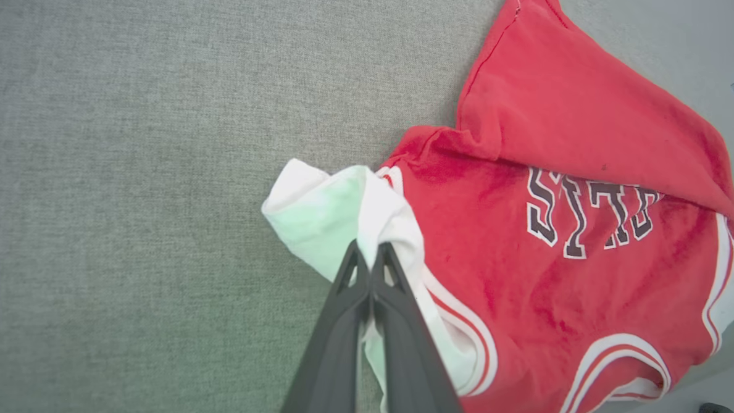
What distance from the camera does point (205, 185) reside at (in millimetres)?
138

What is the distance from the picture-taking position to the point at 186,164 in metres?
0.137

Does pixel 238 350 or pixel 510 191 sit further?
pixel 510 191

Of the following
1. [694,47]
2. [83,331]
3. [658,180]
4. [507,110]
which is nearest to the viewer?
[83,331]

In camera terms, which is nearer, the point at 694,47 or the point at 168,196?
the point at 168,196

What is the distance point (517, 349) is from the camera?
158 millimetres

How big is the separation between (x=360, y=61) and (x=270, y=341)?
0.154 m

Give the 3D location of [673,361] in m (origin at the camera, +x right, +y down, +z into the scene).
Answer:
(0.223, 0.113, 0.206)

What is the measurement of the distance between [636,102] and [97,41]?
0.358 metres

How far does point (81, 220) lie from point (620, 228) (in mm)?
309

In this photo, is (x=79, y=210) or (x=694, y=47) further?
(x=694, y=47)

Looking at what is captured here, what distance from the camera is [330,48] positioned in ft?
0.559

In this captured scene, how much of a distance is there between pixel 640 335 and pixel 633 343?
0.011 m

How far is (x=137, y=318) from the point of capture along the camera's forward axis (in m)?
0.125

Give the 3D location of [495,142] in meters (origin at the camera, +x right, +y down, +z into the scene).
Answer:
(0.071, -0.035, 0.165)

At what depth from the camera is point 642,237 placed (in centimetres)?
21.5

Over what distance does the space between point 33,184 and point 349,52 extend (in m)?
0.159

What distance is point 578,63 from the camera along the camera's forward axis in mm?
219

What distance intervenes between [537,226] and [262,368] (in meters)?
0.165

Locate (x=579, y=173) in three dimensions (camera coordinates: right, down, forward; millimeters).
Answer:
(138, -22, 192)

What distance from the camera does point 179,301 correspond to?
130mm

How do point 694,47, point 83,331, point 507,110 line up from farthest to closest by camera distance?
point 694,47 > point 507,110 > point 83,331

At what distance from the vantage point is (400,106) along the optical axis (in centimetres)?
17.3
